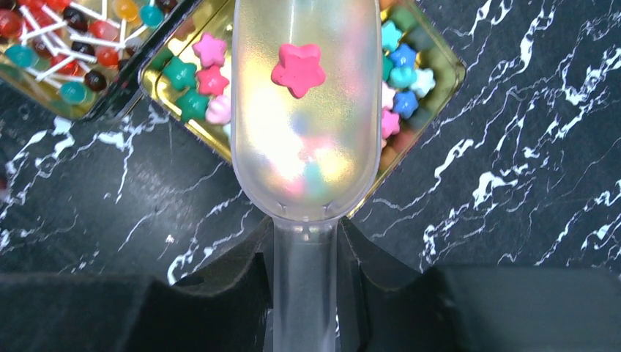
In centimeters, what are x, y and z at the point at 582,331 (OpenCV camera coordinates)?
(2.6, 1.4, 3.0)

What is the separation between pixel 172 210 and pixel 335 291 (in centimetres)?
17.5

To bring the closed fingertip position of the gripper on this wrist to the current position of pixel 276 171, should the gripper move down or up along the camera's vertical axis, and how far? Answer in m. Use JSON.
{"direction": "up", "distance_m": 0.022}

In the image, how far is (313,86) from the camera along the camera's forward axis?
122mm

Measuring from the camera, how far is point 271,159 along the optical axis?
12.0 cm

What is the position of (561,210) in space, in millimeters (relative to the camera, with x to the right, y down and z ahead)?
(285, 36, 358)

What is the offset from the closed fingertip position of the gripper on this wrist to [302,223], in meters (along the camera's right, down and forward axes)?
(-0.001, -0.002, -0.029)

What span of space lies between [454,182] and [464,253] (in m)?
0.079

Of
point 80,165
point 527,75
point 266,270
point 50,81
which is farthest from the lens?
point 527,75

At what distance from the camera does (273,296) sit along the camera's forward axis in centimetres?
11.6

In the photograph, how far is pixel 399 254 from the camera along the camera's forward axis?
31.3cm

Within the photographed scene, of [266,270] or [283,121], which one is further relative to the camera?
[283,121]

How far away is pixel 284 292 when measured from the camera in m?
0.121

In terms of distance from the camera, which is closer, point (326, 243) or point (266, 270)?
point (266, 270)

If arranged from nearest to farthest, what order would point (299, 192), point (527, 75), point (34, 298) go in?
1. point (34, 298)
2. point (299, 192)
3. point (527, 75)

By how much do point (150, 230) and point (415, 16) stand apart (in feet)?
0.876

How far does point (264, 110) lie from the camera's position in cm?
12.1

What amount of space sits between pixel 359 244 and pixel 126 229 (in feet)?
0.710

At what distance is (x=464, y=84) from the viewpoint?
30.1cm

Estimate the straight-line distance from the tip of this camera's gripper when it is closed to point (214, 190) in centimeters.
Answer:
13.4

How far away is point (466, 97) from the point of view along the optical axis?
304mm

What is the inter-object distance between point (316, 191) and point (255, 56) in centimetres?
5.7

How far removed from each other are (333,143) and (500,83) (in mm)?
272

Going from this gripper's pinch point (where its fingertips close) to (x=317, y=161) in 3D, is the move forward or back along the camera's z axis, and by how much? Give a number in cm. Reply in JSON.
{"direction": "back", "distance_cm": 2.8}

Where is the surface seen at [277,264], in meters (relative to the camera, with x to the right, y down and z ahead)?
(-0.013, 0.033, 0.123)

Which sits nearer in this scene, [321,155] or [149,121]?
[321,155]

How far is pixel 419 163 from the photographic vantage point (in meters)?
0.302
